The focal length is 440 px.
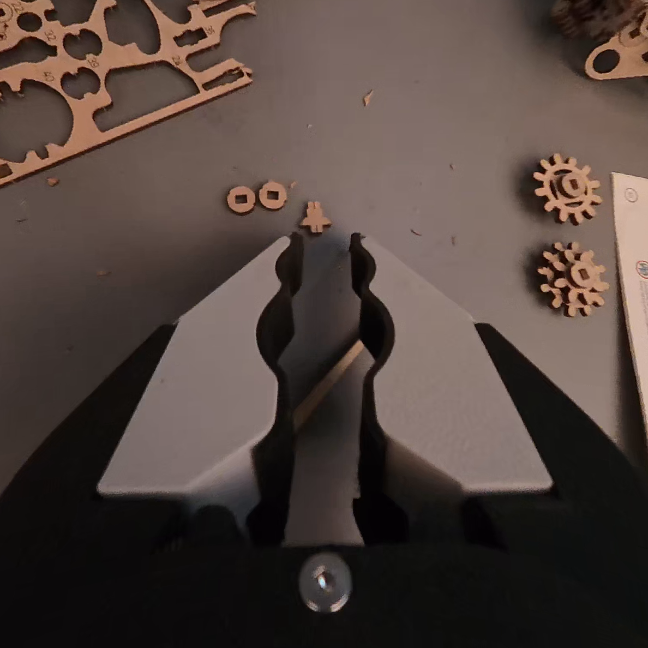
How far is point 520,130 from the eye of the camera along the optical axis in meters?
0.177

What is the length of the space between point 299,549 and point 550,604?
2.9cm

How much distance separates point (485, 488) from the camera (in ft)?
0.218

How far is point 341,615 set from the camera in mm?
52

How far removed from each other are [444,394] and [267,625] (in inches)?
1.76

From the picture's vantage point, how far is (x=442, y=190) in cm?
16.7

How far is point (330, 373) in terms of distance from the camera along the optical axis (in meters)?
0.147

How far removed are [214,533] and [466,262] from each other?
134 mm

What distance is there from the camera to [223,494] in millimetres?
70

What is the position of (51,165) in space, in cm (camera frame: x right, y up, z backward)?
(-9.1, 5.4, -14.4)

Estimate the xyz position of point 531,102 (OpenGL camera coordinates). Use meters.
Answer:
(0.091, 0.097, -0.179)

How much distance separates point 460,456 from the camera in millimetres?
70

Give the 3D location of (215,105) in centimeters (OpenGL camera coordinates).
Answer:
(-4.1, 8.3, -15.8)

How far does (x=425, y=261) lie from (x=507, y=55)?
0.107 metres

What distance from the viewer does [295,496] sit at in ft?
0.472

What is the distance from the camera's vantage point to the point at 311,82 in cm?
16.5
